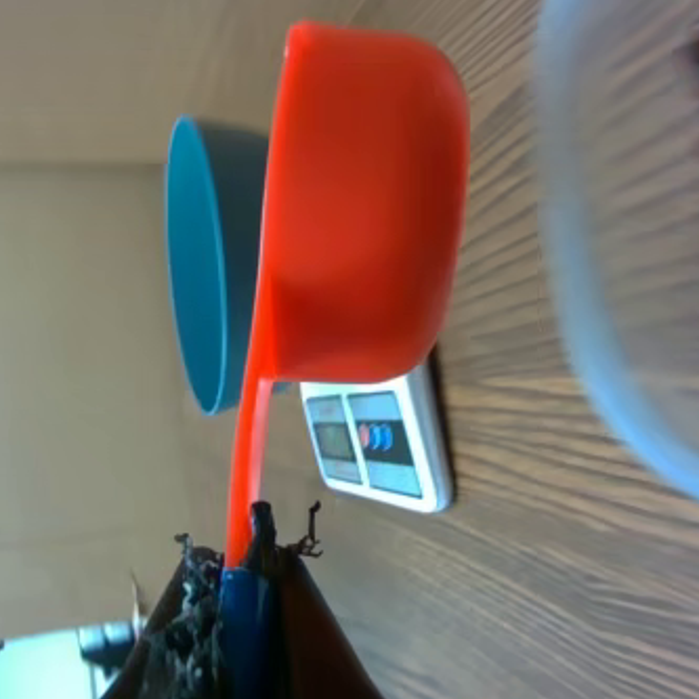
Q: For the orange scoop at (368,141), what's the left/right correction for the gripper?
A: right: 1.5 cm
Q: For the small white scale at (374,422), what's the left/right correction for the gripper?
[A] left: 5.9 cm
[B] right: 5.9 cm
A: [B]
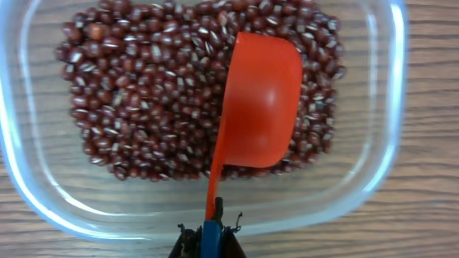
Q: For the glossy red scoop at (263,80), what's the left/right correction for the gripper?
[A] left: 2.0 cm
[B] right: 2.0 cm
A: [B]
Q: For the bowl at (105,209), what's the left/right correction for the gripper?
[A] left: 7.5 cm
[B] right: 7.5 cm
A: [A]
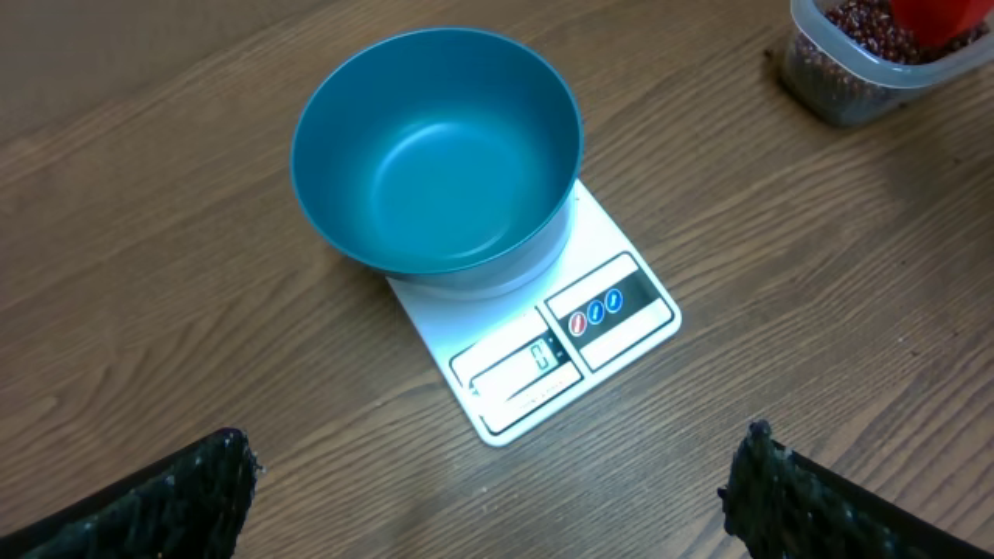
Q: For the white scale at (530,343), what's the left/right correction for the gripper?
[A] left: 2.0 cm
[B] right: 2.0 cm
A: [B]
Q: For the light blue bowl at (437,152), what's the left/right correction for the gripper?
[A] right: 4.4 cm
[B] left: 4.4 cm
A: [B]
